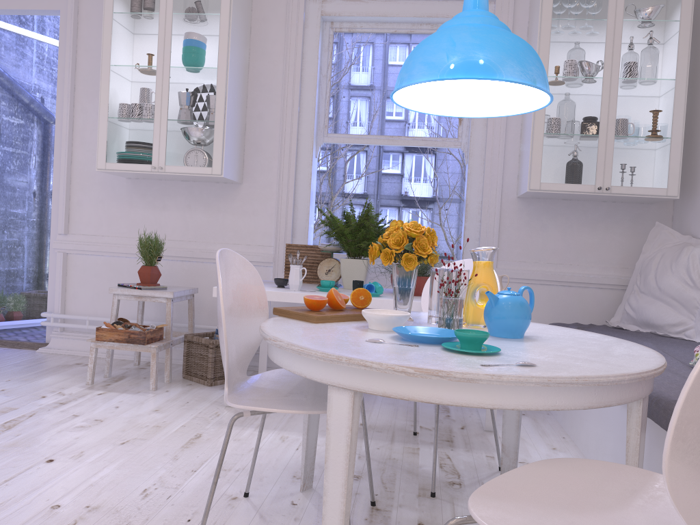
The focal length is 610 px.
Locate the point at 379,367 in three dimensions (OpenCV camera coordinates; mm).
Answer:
(63, 224, 1292)

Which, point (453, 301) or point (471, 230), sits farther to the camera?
point (471, 230)

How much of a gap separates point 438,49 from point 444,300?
32.1 inches

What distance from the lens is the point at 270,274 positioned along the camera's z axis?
405 centimetres

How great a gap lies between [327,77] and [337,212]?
10.9 ft

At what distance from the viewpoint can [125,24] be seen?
12.2 feet

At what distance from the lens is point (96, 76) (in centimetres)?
417

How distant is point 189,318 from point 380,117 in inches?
72.0

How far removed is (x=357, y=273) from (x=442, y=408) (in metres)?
0.88

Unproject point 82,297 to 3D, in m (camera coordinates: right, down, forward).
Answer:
(-1.86, 0.24, 4.22)

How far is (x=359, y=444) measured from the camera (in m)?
2.66

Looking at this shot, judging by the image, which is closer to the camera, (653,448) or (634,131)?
(653,448)

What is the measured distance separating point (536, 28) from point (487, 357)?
268 centimetres

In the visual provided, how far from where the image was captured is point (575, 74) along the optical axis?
3.41 meters

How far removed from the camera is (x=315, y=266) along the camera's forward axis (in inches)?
146

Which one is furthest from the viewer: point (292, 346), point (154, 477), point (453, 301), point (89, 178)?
point (89, 178)

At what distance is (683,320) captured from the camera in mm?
3184

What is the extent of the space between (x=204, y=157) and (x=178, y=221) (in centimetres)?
63

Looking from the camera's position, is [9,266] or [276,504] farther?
[9,266]

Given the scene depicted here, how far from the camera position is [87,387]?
3.35 m

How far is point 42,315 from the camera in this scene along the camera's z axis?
4187mm

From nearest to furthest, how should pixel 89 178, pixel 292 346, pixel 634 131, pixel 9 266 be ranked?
pixel 292 346, pixel 634 131, pixel 89 178, pixel 9 266

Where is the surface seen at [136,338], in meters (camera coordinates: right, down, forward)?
(-1.18, 0.42, 3.34)
